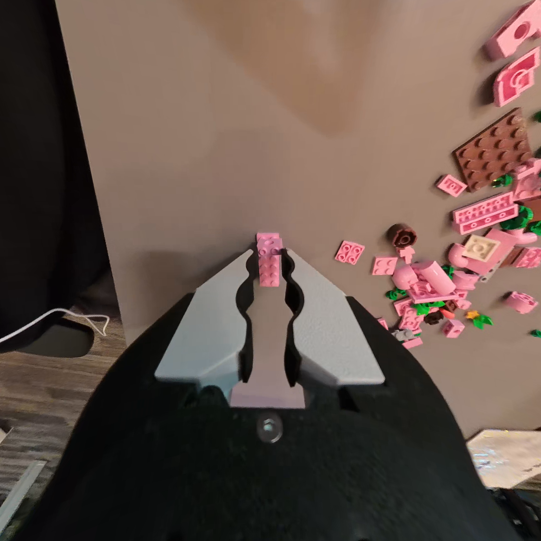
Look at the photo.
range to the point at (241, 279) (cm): 10.2
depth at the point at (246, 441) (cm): 4.8
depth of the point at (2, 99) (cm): 10.6
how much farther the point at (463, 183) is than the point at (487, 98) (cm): 2.4
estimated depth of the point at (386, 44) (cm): 10.9
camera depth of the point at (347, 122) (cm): 12.8
